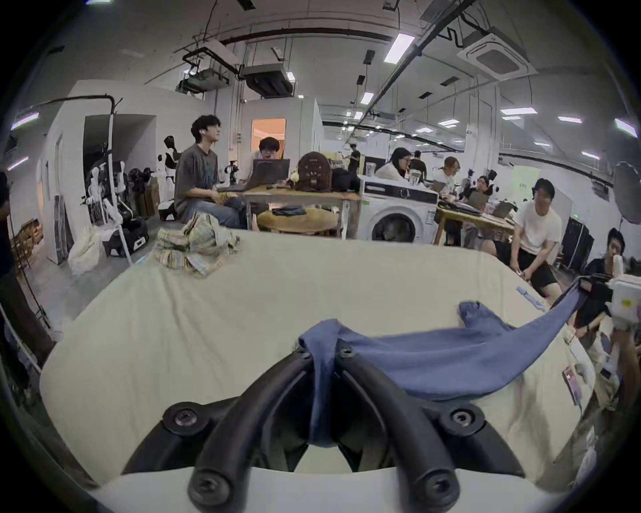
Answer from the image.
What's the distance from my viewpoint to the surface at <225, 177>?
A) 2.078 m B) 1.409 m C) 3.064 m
C

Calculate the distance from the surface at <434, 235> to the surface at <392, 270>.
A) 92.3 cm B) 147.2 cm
A

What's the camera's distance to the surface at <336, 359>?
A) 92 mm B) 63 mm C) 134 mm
A

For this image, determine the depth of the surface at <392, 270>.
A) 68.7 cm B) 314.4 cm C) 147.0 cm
A

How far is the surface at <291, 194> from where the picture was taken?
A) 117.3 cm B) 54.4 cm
A

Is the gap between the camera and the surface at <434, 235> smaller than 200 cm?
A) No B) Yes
B

